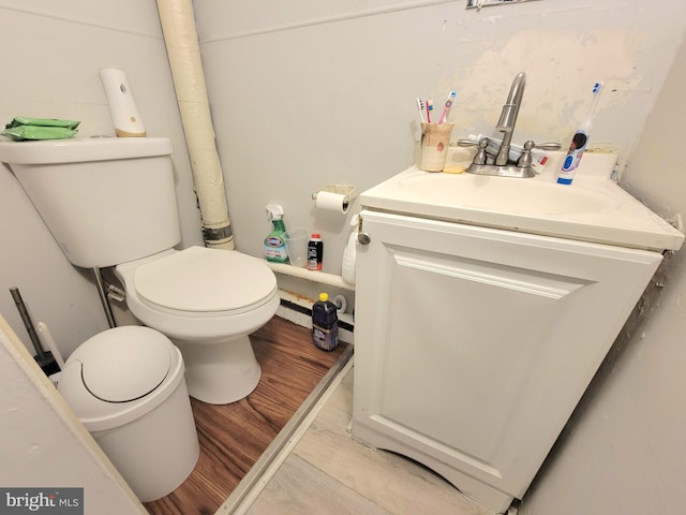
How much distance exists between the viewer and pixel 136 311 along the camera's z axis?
0.83 meters

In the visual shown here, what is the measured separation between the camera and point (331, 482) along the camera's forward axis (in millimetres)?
812

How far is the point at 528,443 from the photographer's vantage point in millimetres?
611

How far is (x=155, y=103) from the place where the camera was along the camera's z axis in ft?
3.65

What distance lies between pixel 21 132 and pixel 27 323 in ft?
1.90

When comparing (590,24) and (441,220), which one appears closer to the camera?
(441,220)

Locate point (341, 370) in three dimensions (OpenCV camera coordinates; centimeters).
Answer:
(-1, 46, 116)

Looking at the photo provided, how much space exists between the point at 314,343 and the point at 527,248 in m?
1.00

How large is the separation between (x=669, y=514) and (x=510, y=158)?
702 mm

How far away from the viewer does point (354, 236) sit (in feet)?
3.25

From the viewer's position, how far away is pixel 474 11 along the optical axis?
73cm

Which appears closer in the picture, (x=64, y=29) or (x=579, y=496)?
(x=579, y=496)

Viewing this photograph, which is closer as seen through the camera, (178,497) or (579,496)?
(579,496)

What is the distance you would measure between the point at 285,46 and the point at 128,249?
0.87 meters

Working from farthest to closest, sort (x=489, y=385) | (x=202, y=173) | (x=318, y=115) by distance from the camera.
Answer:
(x=202, y=173) > (x=318, y=115) > (x=489, y=385)

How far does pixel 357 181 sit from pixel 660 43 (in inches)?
30.8

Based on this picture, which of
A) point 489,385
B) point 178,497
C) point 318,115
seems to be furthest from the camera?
point 318,115

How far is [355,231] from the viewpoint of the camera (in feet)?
3.37

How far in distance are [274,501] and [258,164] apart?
1.15 m

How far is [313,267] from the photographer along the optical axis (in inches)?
47.4

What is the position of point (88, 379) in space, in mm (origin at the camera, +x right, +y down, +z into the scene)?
(-530, 253, 599)

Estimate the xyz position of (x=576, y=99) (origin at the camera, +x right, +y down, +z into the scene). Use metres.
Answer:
(0.57, -0.39, 0.70)

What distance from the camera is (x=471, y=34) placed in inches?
29.5
